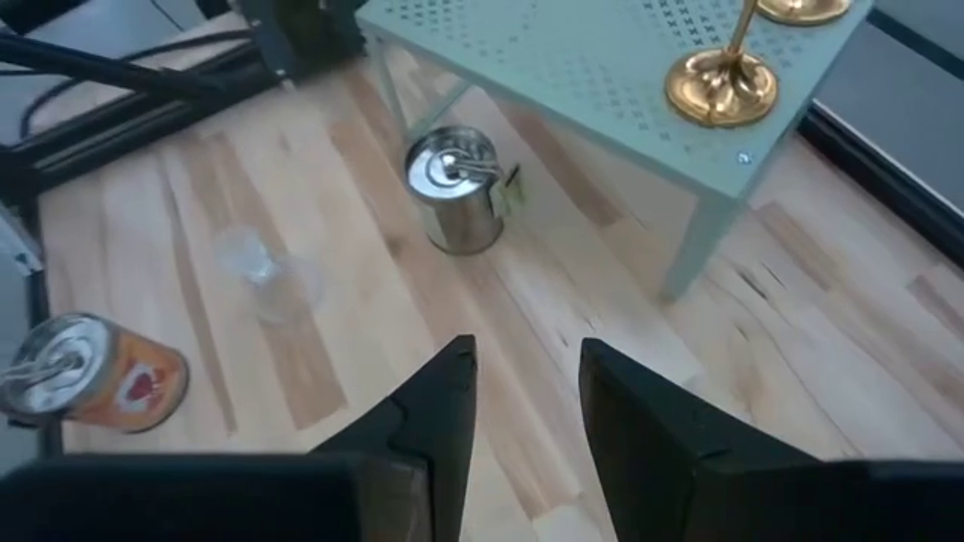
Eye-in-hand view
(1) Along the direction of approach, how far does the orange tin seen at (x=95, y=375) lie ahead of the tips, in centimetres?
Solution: Close to 20 cm.
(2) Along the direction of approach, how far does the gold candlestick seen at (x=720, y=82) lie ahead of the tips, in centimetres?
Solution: Close to 22 cm.
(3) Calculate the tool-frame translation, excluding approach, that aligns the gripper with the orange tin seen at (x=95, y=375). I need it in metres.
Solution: Go 0.29 m left and 0.13 m down.
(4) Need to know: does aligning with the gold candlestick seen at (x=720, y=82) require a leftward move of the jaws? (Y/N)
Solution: N
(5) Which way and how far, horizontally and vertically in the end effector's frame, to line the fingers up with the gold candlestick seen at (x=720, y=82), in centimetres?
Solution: You'd move 13 cm right and 6 cm up.
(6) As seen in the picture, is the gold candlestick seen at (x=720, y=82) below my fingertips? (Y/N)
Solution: N.
